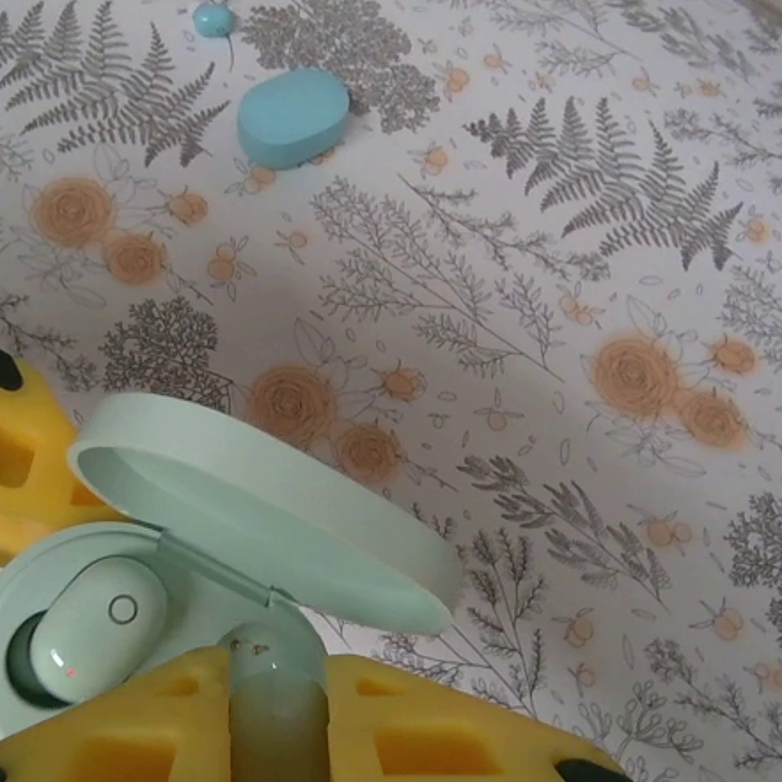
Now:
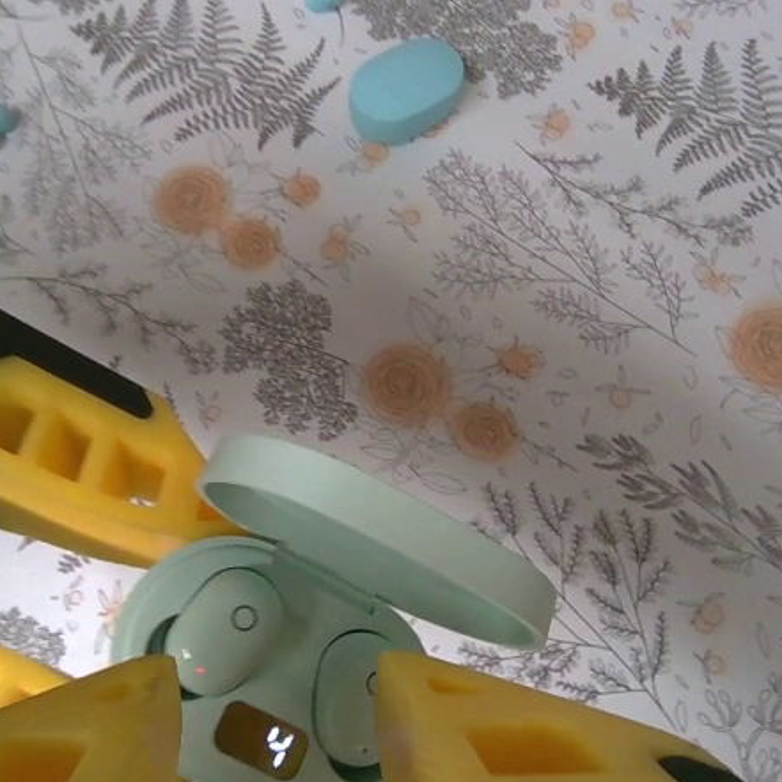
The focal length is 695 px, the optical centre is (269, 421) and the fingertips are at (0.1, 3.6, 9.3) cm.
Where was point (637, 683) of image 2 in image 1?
[516, 700]
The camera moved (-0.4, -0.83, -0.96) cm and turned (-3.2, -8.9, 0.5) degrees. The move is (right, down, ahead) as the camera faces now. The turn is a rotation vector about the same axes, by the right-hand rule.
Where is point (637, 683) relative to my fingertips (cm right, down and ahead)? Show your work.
In image 1: (516, 700)
Lens distortion: small
Without the rotation = (516, 700) rotated by (3.2, 8.9, -0.5) degrees = (641, 671)
Disparity in y = 671 - 683 = -12 px
Pixels from centre = 671 - 421 = 250 px
Depth = (focal length * move down - pixels from centre * move ahead) / disparity = (695 * (-0.83) - 250 * (-0.96)) / (-12) = (-576.85 - (-240)) / (-12) = -336.85 / (-12) = 28.1 cm
Right of the camera ≈ 15.1 cm
Down from the camera ≈ 10.7 cm
Offset = (right, down, depth) - fingertips = (15.1, 10.7, 28.1) - (0.1, 3.6, 9.3) = (15.0, 7.1, 18.8) cm
Would the fingertips close on that exact spot? no
